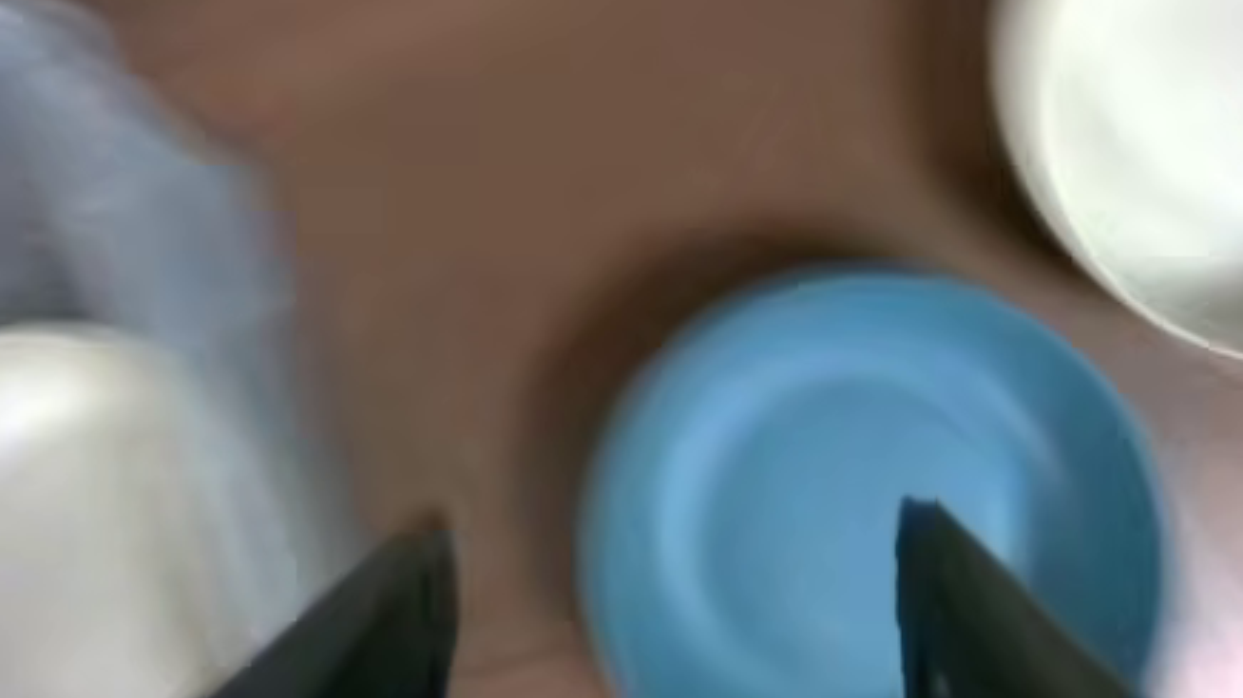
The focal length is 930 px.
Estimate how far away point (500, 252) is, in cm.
38.2
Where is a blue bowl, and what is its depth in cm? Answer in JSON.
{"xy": [862, 391], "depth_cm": 36.3}
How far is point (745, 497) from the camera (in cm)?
36.0
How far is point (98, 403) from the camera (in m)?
0.380
